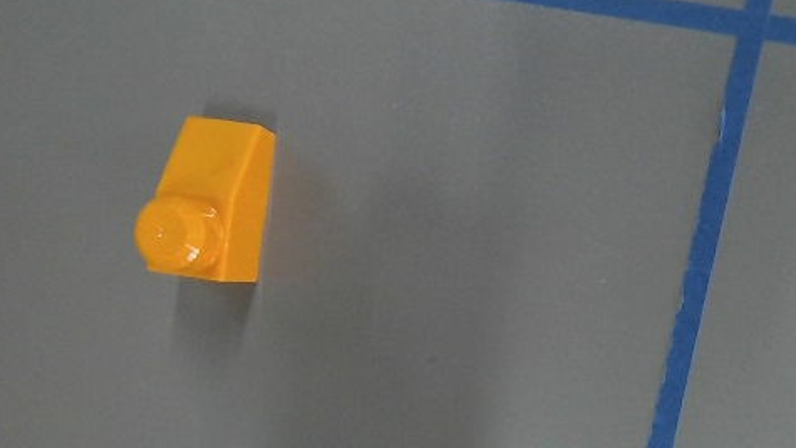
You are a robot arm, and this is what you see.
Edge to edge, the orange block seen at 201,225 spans 4.5 centimetres.
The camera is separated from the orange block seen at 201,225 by 28.1 centimetres.
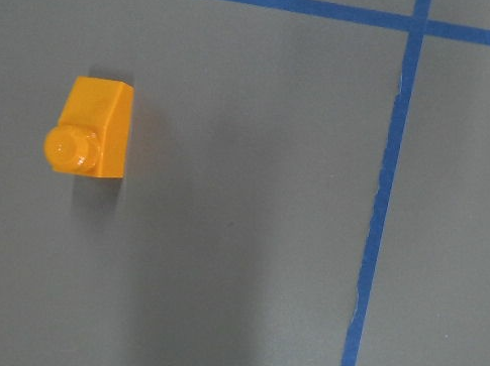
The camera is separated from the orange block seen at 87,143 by 27.6 centimetres.
